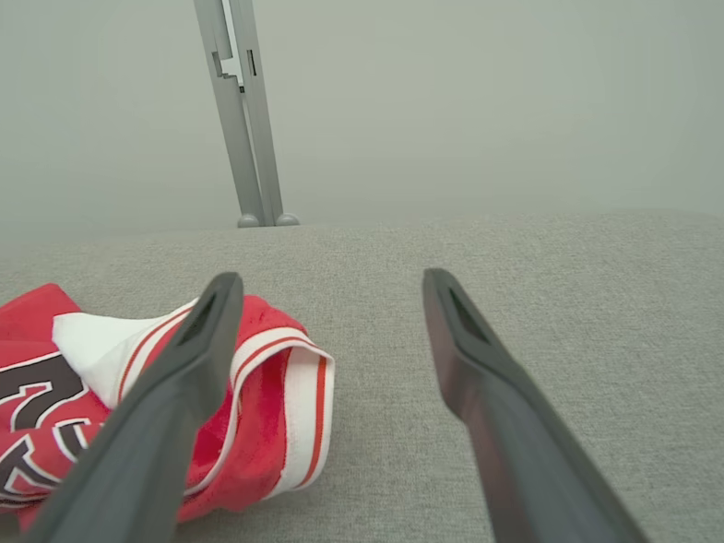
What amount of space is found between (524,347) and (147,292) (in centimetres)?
28.0

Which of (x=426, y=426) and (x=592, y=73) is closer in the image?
(x=426, y=426)

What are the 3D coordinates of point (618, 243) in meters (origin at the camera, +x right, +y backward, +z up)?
(0.213, -0.399, 0.024)

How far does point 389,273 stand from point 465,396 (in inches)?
10.96

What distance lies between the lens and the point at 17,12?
0.585m

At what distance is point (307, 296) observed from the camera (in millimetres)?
343

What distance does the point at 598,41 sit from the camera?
0.615 m

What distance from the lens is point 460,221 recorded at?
446mm

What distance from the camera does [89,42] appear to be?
610 mm

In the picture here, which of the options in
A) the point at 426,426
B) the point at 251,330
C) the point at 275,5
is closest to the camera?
the point at 251,330

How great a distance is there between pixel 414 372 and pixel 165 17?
23.93 inches

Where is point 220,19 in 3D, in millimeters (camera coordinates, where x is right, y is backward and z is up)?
(-195, -599, 352)

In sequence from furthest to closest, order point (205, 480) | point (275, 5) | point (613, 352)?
point (275, 5), point (613, 352), point (205, 480)

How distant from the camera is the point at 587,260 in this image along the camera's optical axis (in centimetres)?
37.6

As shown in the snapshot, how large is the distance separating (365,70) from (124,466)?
0.649 m

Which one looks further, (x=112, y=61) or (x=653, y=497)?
(x=112, y=61)

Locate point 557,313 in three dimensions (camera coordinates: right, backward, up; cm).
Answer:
(13.0, -31.9, -2.8)

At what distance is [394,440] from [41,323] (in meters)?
0.256

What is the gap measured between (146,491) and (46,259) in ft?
1.499

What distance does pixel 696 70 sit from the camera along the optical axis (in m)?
0.637

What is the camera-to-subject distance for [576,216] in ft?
1.466

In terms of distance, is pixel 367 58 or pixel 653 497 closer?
pixel 653 497

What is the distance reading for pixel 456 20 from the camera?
0.597 m
